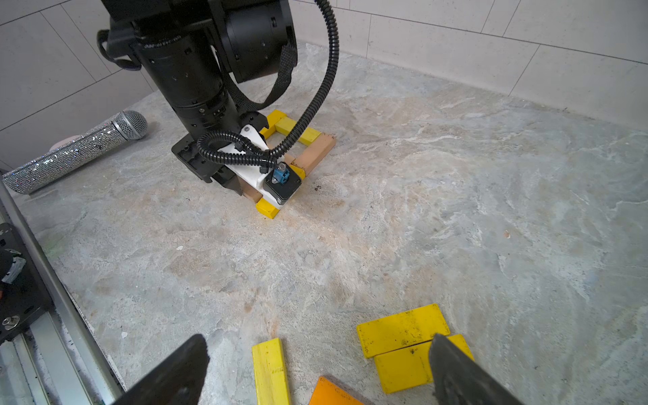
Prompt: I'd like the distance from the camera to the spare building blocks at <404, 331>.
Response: The distance from the camera to the spare building blocks at <404, 331> is 23.5 centimeters.

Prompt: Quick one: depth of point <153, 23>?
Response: Measured from the camera, point <153, 23> is 16.5 centimeters away.

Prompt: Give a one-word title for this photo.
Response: Robotics

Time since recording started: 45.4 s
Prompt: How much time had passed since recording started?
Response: 45.4 seconds had passed since recording started.

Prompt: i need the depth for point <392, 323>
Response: Point <392, 323> appears at a camera distance of 24.0 centimeters.

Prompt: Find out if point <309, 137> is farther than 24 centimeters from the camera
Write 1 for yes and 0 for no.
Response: 1

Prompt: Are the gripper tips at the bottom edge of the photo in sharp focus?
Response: No, the dark shapes at the bottom edge are blurry.

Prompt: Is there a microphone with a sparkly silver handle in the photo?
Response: Yes, a sparkly silver microphone is lying on the left side.

